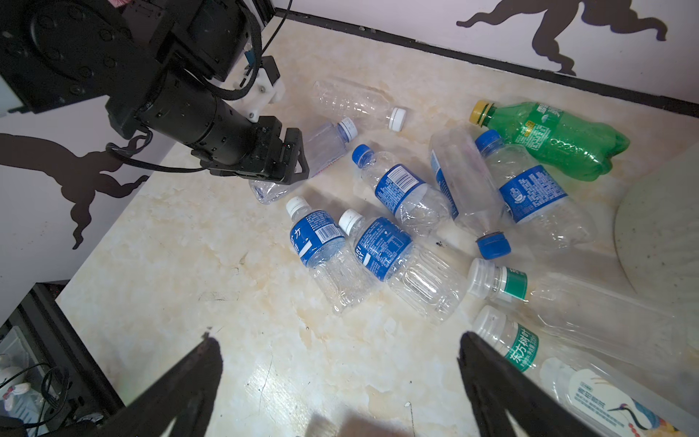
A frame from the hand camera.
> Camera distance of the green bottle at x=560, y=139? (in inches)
11.3 inches
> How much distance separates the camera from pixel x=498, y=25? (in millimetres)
391 millimetres
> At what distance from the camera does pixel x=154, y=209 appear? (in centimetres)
46.2 centimetres
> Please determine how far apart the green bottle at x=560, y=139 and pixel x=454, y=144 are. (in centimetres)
11.5 centimetres
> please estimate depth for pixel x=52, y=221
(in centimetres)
45.3 centimetres
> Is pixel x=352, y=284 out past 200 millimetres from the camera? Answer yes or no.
Yes
